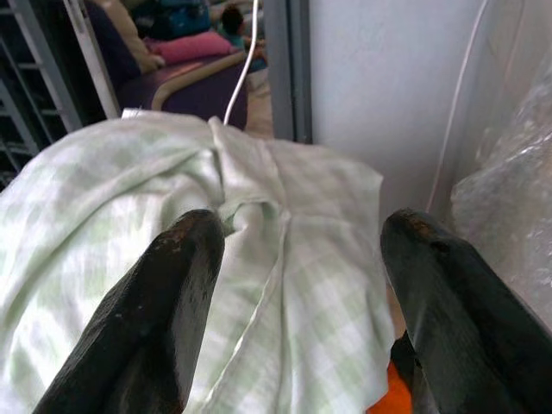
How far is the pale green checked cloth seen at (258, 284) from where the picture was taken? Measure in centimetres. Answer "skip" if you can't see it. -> Approximately 19.0 centimetres.
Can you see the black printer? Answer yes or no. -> No.
